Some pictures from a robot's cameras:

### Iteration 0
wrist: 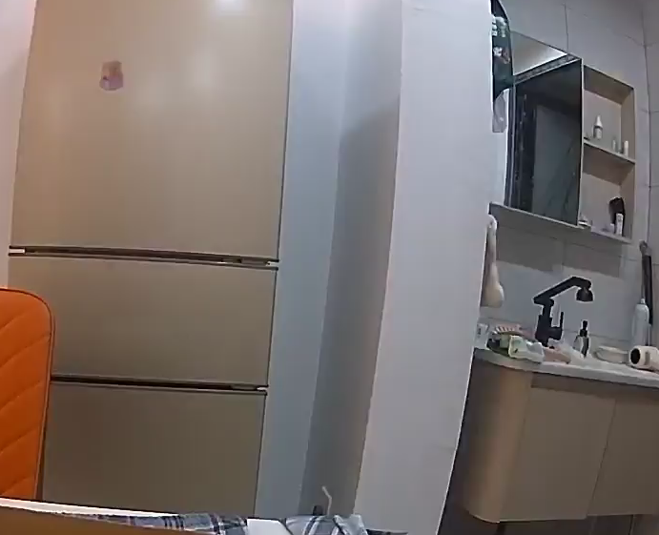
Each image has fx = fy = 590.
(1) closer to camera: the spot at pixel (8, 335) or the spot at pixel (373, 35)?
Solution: the spot at pixel (8, 335)
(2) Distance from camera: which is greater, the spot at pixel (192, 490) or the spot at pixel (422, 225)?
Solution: the spot at pixel (422, 225)

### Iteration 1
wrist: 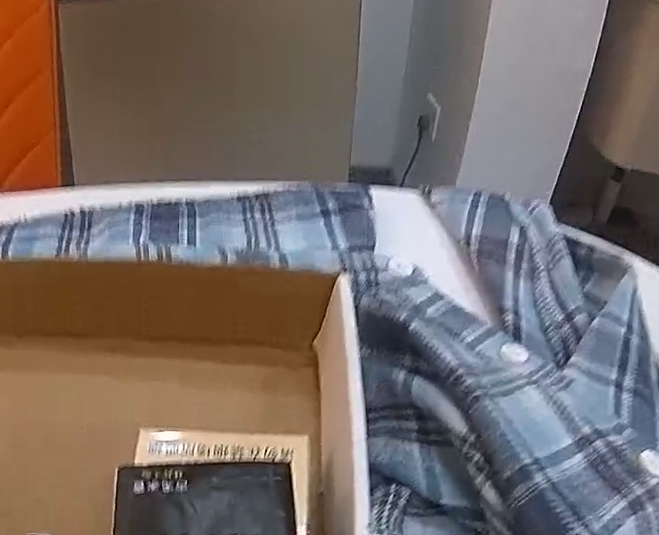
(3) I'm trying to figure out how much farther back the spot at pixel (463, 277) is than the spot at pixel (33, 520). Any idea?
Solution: ~13.1 cm

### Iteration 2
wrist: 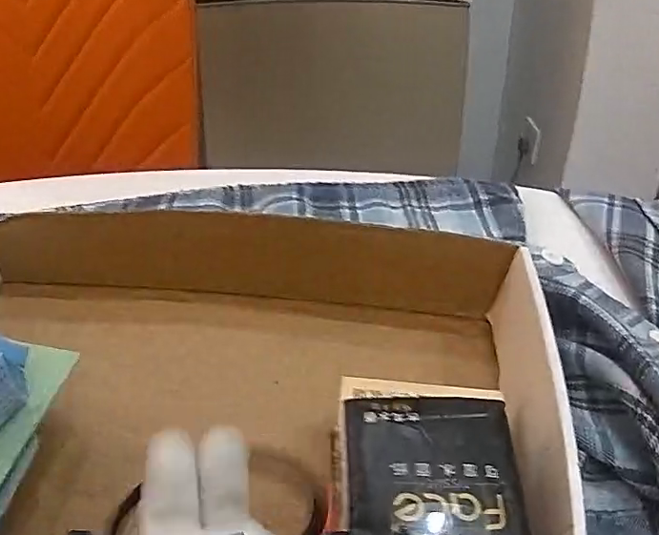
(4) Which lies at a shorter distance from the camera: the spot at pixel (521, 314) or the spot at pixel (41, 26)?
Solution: the spot at pixel (521, 314)
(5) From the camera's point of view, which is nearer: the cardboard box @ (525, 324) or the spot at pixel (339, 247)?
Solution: the cardboard box @ (525, 324)
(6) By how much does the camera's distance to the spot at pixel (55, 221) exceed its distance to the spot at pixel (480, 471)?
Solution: ~9.5 cm
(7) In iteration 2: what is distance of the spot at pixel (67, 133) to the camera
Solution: ~53.6 cm

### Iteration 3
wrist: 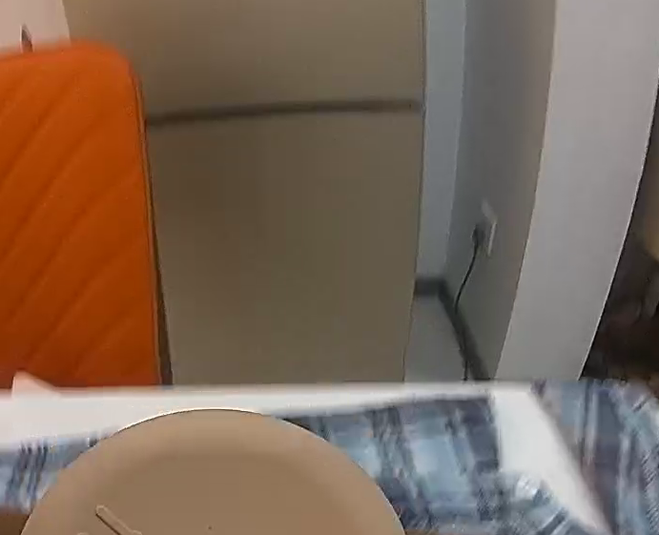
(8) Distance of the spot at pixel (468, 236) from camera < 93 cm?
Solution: no
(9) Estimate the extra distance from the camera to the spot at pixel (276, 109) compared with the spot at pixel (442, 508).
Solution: ~60.4 cm

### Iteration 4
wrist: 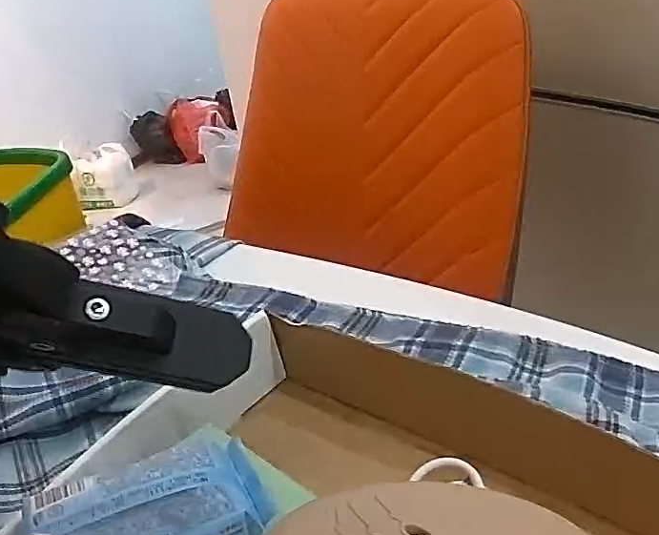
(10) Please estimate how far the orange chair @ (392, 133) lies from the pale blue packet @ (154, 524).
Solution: ~46.7 cm
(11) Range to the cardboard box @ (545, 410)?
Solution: ~20.6 cm
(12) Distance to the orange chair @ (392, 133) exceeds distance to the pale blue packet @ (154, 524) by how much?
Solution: ~40.2 cm
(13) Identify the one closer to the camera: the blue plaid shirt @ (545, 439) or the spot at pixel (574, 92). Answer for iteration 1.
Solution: the blue plaid shirt @ (545, 439)
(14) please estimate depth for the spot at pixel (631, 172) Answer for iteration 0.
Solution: ~196.2 cm
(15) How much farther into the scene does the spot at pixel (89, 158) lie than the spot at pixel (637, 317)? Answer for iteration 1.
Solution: ~71.7 cm
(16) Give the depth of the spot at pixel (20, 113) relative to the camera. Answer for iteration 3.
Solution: ~43.4 cm
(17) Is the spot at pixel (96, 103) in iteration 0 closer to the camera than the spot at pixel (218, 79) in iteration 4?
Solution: yes
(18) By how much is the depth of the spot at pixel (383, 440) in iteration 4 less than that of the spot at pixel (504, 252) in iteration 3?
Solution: 99.1 cm
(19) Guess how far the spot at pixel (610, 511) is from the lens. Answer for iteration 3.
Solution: ~26.0 cm
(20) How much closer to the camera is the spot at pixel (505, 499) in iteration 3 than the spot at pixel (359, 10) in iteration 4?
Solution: 28.5 cm
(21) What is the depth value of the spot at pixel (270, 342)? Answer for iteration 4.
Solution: ~27.8 cm
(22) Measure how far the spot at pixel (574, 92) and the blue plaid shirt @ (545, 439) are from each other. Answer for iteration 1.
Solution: ~107.8 cm
